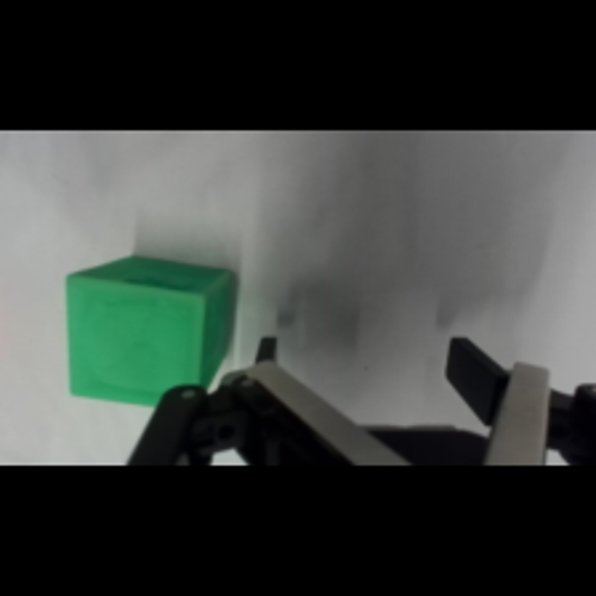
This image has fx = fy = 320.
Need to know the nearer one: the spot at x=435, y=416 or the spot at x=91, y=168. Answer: The spot at x=91, y=168 is closer to the camera.
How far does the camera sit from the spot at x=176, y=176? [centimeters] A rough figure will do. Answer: I'd estimate 16cm.
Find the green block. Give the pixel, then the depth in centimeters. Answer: x=145, y=328, 13cm
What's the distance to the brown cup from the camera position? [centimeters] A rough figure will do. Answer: This photo doesn't show any brown cup.
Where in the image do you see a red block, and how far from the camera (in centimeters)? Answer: I can't spot any red block.
